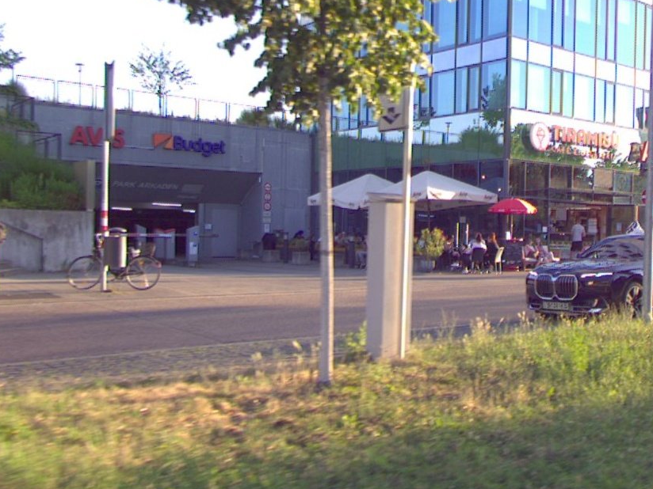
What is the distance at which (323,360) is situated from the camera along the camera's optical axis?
7.73 m

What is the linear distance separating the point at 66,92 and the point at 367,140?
13.7 metres

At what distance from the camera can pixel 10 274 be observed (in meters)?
20.2

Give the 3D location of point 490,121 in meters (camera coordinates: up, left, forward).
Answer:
(4.24, -5.87, 27.68)

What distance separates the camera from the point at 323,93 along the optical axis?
6.79 metres

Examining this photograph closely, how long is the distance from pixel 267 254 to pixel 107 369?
2376 cm

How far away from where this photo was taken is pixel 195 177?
3460cm

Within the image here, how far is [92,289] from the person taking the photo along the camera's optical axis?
16.5 metres

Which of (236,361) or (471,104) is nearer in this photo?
(236,361)

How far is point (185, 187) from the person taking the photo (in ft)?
115

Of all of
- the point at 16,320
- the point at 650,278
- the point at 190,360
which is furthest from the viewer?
the point at 16,320

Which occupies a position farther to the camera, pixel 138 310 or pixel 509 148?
pixel 509 148

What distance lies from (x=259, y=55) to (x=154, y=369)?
3.44 metres

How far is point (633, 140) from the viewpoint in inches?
1232

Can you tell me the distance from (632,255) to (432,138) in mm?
17607

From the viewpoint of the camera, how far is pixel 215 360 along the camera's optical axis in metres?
8.48

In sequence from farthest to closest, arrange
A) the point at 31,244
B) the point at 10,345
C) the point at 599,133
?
the point at 599,133 → the point at 31,244 → the point at 10,345

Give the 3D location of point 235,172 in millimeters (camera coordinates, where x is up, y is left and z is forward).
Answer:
(3083, 3897, 35153)

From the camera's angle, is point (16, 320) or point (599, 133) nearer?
point (16, 320)

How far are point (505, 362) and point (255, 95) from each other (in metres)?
3.47

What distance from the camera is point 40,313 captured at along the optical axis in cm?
1292

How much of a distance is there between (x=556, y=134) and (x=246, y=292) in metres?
15.9

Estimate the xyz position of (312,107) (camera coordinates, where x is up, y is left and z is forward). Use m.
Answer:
(1.20, 0.11, 7.17)
